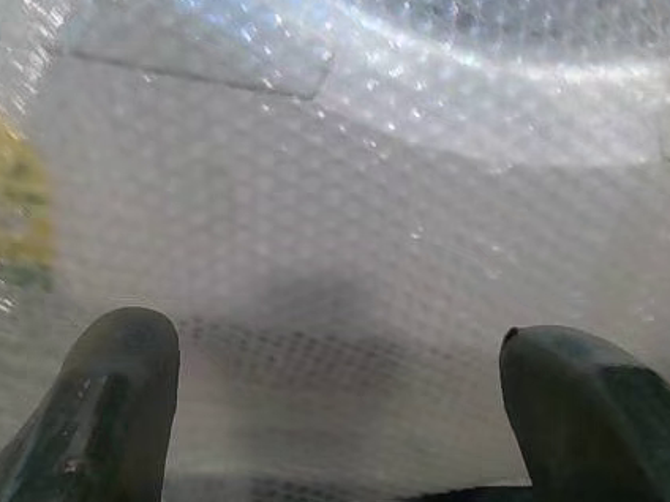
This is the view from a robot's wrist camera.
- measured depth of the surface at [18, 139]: 215 millimeters.
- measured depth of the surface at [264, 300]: 266 millimeters.
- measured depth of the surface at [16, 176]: 221 millimeters.
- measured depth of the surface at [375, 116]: 238 millimeters.
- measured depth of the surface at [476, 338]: 296 millimeters.
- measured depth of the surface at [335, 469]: 345 millimeters.
